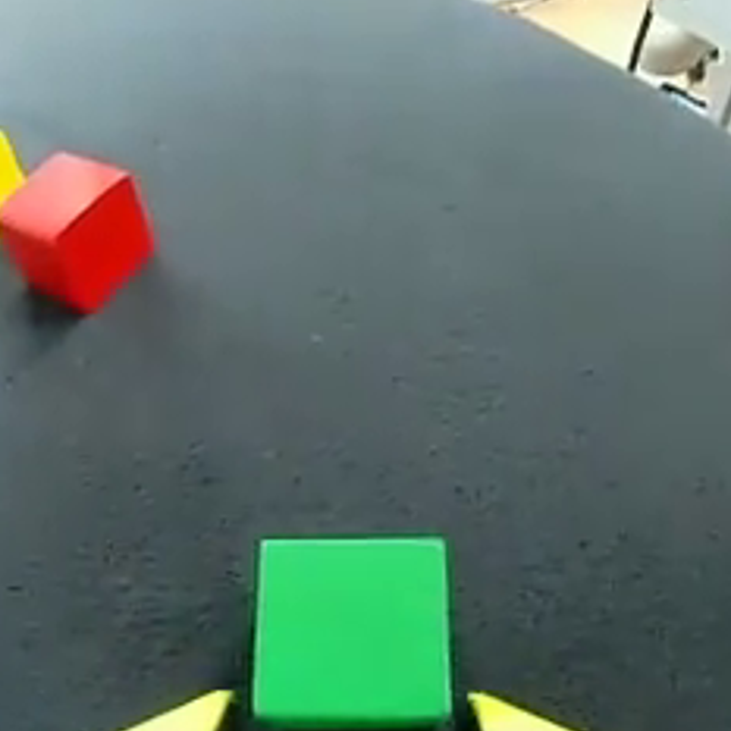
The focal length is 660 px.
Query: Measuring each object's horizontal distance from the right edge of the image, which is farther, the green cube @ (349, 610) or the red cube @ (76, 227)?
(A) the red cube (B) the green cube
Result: A
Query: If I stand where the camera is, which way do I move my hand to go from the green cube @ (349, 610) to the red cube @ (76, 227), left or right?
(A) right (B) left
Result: B
